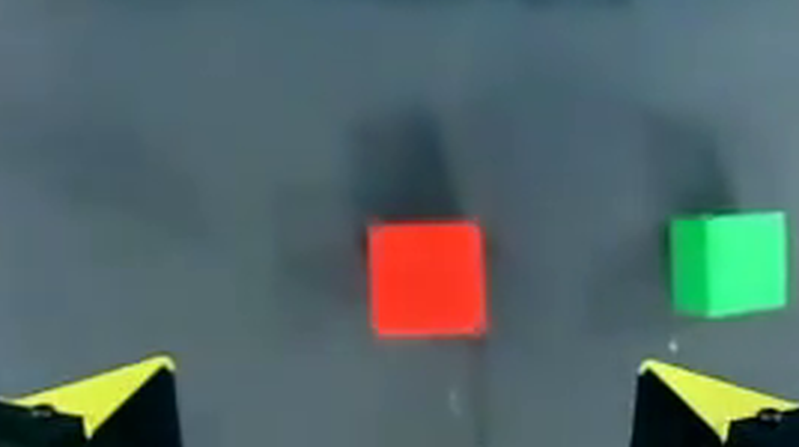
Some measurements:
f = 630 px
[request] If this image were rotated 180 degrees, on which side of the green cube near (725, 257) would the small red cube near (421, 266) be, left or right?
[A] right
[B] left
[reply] [A]
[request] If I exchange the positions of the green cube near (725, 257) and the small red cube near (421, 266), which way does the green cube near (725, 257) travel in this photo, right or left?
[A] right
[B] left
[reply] [B]
